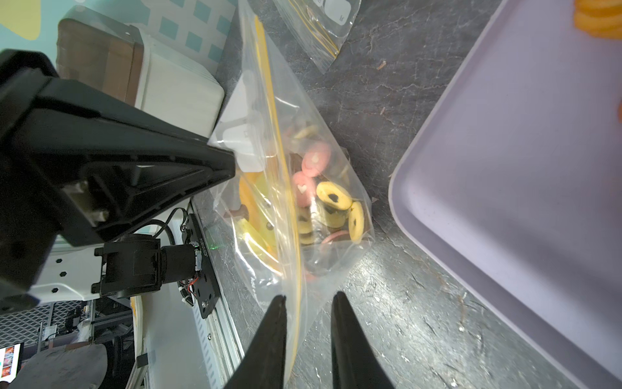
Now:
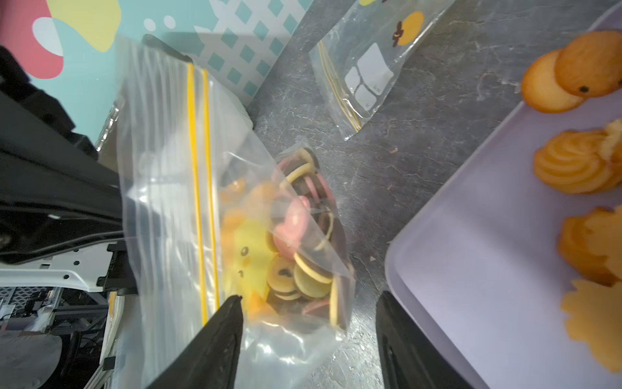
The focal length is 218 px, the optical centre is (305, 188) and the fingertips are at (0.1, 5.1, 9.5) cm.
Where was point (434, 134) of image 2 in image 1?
[428, 27]
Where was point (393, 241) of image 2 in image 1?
[394, 173]
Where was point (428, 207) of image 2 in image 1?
[435, 114]
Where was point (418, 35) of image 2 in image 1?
out of view
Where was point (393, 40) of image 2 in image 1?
out of view
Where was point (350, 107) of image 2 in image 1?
[322, 28]
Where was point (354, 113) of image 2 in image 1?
[327, 35]
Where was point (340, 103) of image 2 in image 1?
[310, 28]
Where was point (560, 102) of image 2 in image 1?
out of view
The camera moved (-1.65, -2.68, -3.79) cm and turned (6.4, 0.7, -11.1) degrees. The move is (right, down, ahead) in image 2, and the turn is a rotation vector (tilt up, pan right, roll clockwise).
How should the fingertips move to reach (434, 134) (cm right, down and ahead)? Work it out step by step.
In image 1: (428, 27)
Lens distortion: small, but non-square pixels can throw off triangulation
Depth ≈ 22.2 cm
Right of the camera ≈ 13.1 cm
Down from the camera ≈ -5.1 cm
Offset = (right, down, depth) − fingertips = (13.1, -5.1, 22.2) − (0.1, 5.1, 9.5) = (13.0, -10.2, 12.7) cm
If I closed now, would that point be between the fingertips? no
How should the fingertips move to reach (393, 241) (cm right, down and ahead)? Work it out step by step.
In image 1: (394, 173)
Lens distortion: small, but non-square pixels can throw off triangulation
Depth ≈ 20.3 cm
Right of the camera ≈ 8.2 cm
Down from the camera ≈ 4.6 cm
Offset = (right, down, depth) − fingertips = (8.2, 4.6, 20.3) − (0.1, 5.1, 9.5) = (8.1, -0.5, 10.8) cm
If I closed now, would that point be between the fingertips? no
